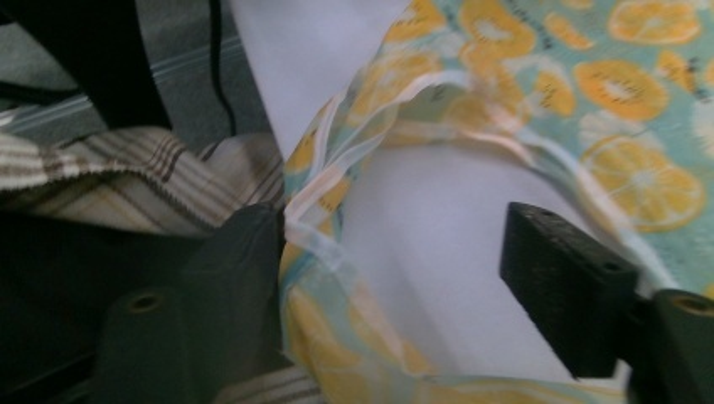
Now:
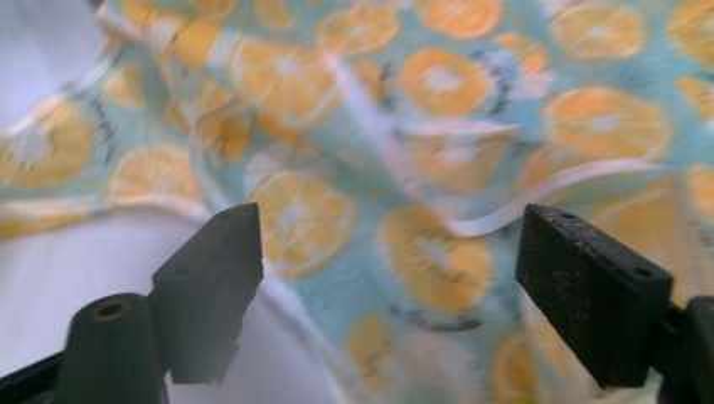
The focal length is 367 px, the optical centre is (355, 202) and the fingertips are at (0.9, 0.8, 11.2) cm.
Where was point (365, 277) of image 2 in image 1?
out of view
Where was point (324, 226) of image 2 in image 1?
[677, 193]
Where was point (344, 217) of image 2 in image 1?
[695, 189]
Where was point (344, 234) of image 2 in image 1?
[698, 203]
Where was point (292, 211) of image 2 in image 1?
[643, 175]
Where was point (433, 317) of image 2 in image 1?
out of view
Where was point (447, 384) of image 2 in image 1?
out of view
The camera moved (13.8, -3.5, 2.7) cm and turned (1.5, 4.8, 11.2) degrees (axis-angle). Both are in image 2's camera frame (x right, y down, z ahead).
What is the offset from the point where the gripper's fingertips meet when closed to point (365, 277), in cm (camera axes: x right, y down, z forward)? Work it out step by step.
In image 1: out of view, so can't triangulate
Estimated depth ~ 13.7 cm
Right of the camera = (x - centre x) * depth / focal length = (365 - 355) * 13.7 / 367 = 0.4 cm
Down from the camera = (y - centre y) * depth / focal length = (277 - 202) * 13.7 / 367 = 2.8 cm
From the fingertips = (right, down, depth) - fingertips = (0.4, 2.8, 13.7) - (0.9, 0.8, 11.2) = (-0.5, 2.0, 2.5) cm
Between the fingers? no
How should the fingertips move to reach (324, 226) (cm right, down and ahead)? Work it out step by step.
In image 1: (677, 193)
Lens distortion: small
Without the rotation = (677, 193) rotated by (-1.5, -4.8, -11.2) degrees = (619, 148)
Parallax in x = 619 - 324 = 295 px
Pixels from centre = 619 - 355 = 264 px
Depth = (focal length * move right - pixels from centre * move ahead) / parallax = (367 * 13.8 - 264 * 2.7) / 295 = (5064.6 - 712.8) / 295 = 4351.8 / 295 = 14.8 cm
Right of the camera = (x - centre x) * depth / focal length = (324 - 355) * 14.8 / 367 = -1.3 cm
Down from the camera = (y - centre y) * depth / focal length = (226 - 202) * 14.8 / 367 = 1.0 cm
From the fingertips = (right, down, depth) - fingertips = (-1.3, 1.0, 14.8) - (0.9, 0.8, 11.2) = (-2.2, 0.2, 3.6) cm
Between the fingers? no
